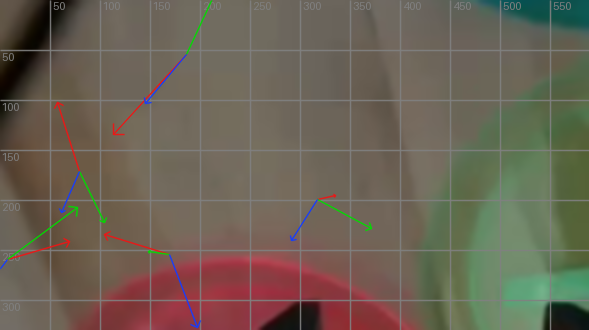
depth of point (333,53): 22.3cm
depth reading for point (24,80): 24.2cm
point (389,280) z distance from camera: 23.8cm
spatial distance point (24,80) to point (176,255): 7.7cm
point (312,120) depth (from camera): 22.9cm
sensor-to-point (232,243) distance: 24.4cm
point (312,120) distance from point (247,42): 3.2cm
